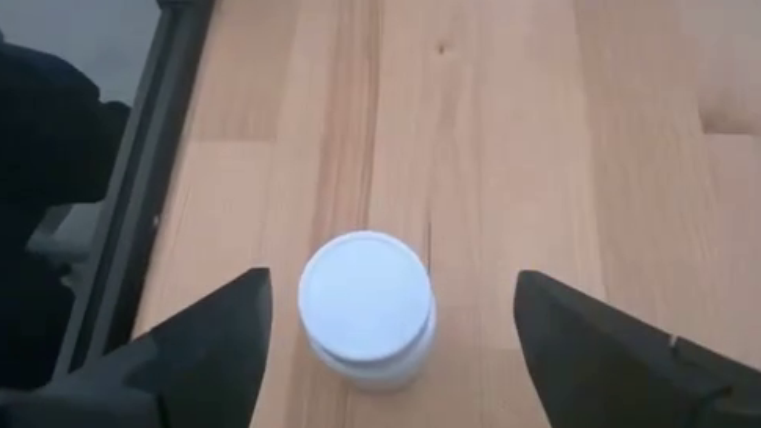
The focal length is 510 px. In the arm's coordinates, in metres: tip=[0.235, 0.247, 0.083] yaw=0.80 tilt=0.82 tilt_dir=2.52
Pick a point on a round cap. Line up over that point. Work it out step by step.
Round cap: pixel (366, 295)
Spot straight below the gripper: (401, 328)
Error right in the image ≈ -0.009 m
Error up in the image ≈ 0.009 m
Image right, in the arm's axes = (cos(yaw), sin(yaw)) = (cos(0.80), sin(0.80)) = (0.697, 0.717)
Image up, in the arm's axes = (-sin(yaw), cos(yaw)) = (-0.717, 0.697)
Move = error right × image right + error up × image up = -0.009 × (0.697, 0.717) + 0.009 × (-0.717, 0.697) = (-0.013, 0.000) m
Target = tip + move = (0.235, 0.247) + (-0.013, 0.000) = (0.222, 0.247) m
Distance to move = √((-0.013)² + 0.000²) = 0.013 m
Lined up already (within 0.02 m)? 0.013 < 0.02, so yes
